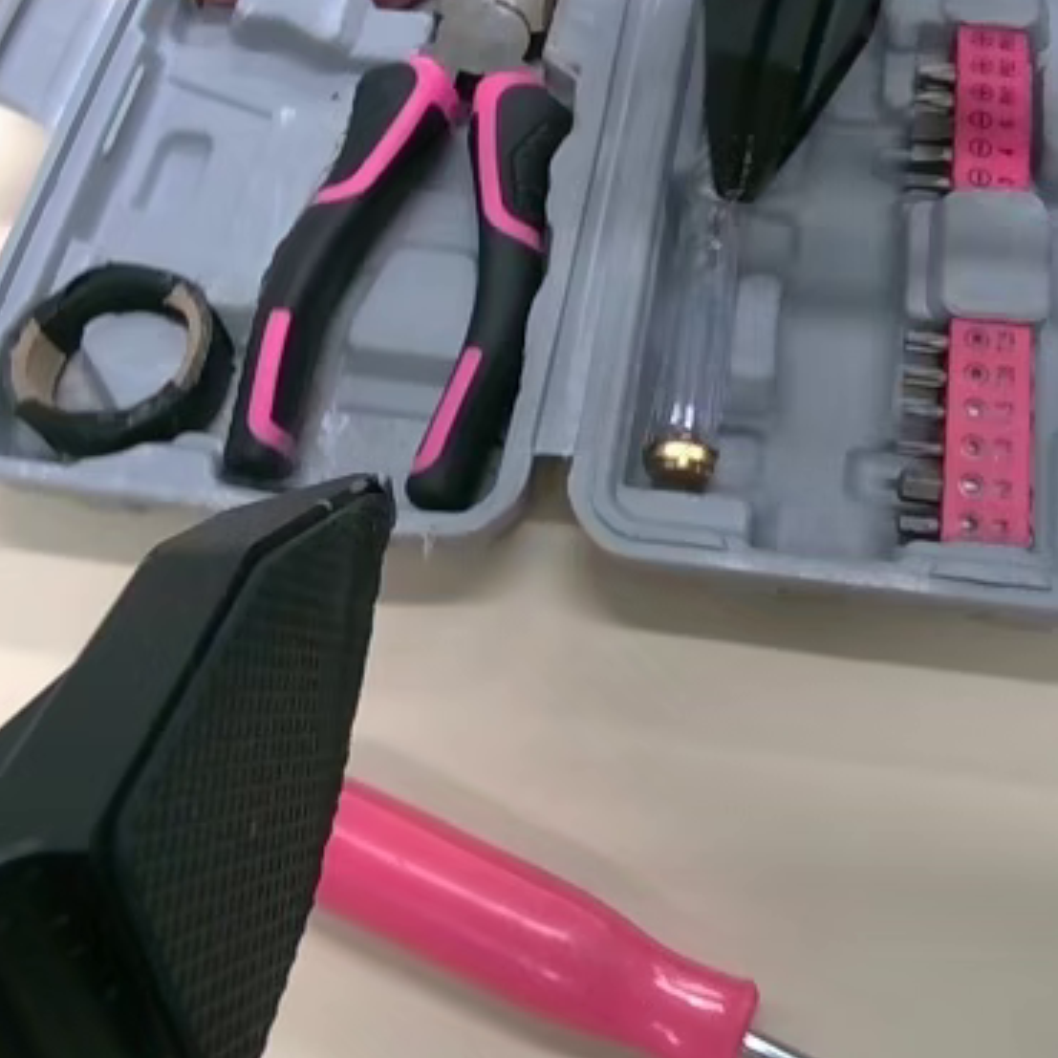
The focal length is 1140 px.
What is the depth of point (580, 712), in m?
0.211
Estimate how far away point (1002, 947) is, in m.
0.190
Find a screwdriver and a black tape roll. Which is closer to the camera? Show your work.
Screwdriver: at (414, 881), depth ≈ 19.1 cm
Black tape roll: at (121, 288), depth ≈ 23.6 cm
Comparison: 19.1 < 23.6
Answer: screwdriver
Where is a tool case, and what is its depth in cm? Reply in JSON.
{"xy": [190, 116], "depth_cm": 26.3}
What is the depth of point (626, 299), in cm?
22.4
